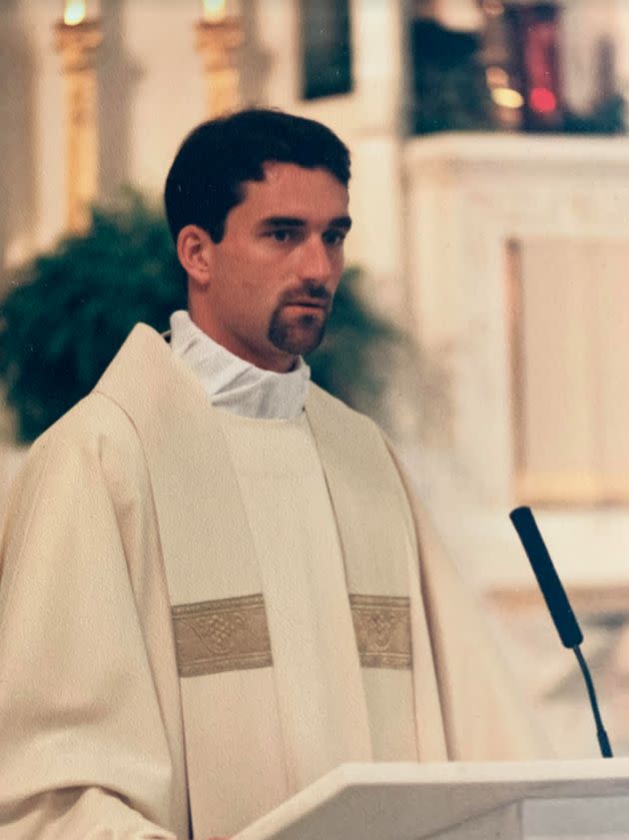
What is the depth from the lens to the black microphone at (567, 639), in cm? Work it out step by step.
Edge pixels: (517, 507), (613, 754)
Physical size across the line of sight ≈ 37.8 cm
Size in the image = √((613 - 517)² + (754 - 507)²) = 265 px
Focal length ≈ 3770 px
Distance = focal length · physical size / size in the image = 3770 · 37.8 / 265 = 537.8 cm
